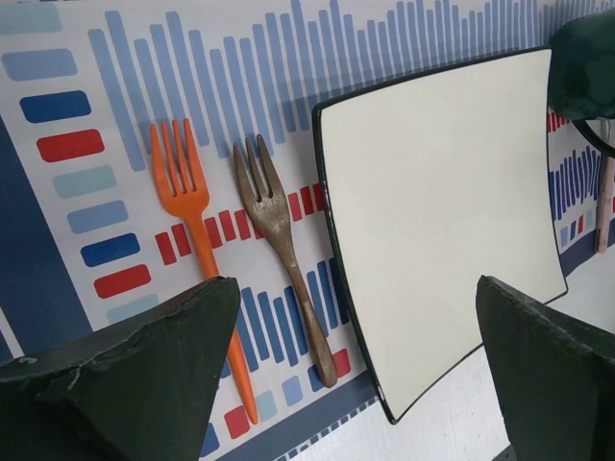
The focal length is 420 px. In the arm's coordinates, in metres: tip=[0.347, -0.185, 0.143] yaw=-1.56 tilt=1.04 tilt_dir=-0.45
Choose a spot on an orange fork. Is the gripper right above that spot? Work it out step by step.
Orange fork: at (181, 186)
Going straight down, the gripper lands at: (246, 269)
Gap right in the image ≈ -0.037 m
Gap up in the image ≈ 0.043 m
Image right, in the arm's axes = (cos(yaw), sin(yaw)) = (cos(-1.56), sin(-1.56)) = (0.011, -1.000)
Image up, in the arm's axes = (-sin(yaw), cos(yaw)) = (1.000, 0.011)
Move = gap right × image right + gap up × image up = -0.037 × (0.011, -1.000) + 0.043 × (1.000, 0.011) = (0.043, 0.037) m
Target = tip + move = (0.347, -0.185) + (0.043, 0.037) = (0.390, -0.148) m
Length of the move = √(0.043² + 0.037²) = 0.057 m
Lined up (within 0.02 m)? 0.057 ≥ 0.02, so no
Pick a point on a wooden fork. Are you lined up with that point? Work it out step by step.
Wooden fork: at (263, 202)
Going straight down, the gripper lands at: (246, 269)
Gap right in the image ≈ 0.006 m
Gap up in the image ≈ 0.037 m
Image right, in the arm's axes = (cos(yaw), sin(yaw)) = (cos(-1.56), sin(-1.56)) = (0.011, -1.000)
Image up, in the arm's axes = (-sin(yaw), cos(yaw)) = (1.000, 0.011)
Move = gap right × image right + gap up × image up = 0.006 × (0.011, -1.000) + 0.037 × (1.000, 0.011) = (0.037, -0.006) m
Target = tip + move = (0.347, -0.185) + (0.037, -0.006) = (0.384, -0.191) m
Length of the move = √(0.037² + (-0.006)²) = 0.037 m
Lined up (within 0.02 m)? 0.037 ≥ 0.02, so no
